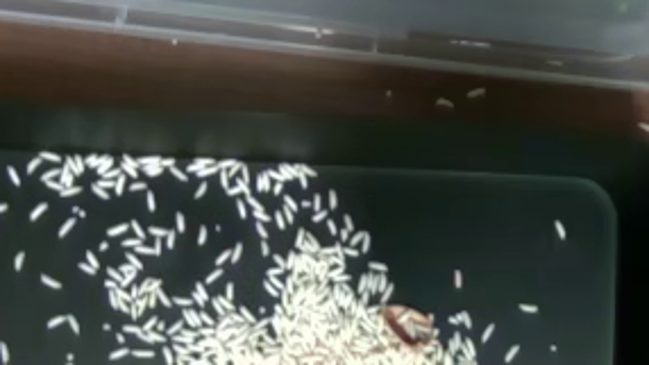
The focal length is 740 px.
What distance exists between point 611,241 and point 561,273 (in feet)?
0.069

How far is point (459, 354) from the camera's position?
0.242 m

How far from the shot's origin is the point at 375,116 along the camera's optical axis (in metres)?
0.235

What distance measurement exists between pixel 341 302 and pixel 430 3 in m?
0.100

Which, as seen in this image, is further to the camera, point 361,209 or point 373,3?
point 361,209

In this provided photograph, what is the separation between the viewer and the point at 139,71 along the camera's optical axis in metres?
0.261

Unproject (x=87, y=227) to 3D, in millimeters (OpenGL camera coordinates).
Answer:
(-75, -15, -256)

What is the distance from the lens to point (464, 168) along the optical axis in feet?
0.814

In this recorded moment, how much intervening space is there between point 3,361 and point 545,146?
188 millimetres

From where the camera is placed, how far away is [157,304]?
0.251 m

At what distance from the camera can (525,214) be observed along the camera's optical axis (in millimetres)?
246

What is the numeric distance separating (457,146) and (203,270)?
0.305 feet

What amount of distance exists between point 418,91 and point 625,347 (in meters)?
0.113

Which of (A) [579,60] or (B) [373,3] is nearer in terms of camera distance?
(B) [373,3]

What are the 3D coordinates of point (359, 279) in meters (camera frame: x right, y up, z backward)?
(0.012, -0.033, -0.247)

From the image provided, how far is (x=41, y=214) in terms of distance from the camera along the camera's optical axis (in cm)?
25.7

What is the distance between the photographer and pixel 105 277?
0.253 meters

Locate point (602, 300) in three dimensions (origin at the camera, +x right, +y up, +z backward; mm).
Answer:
(96, -40, -241)

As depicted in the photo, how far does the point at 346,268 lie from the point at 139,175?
7.4 cm

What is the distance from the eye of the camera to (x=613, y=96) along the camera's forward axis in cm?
24.8
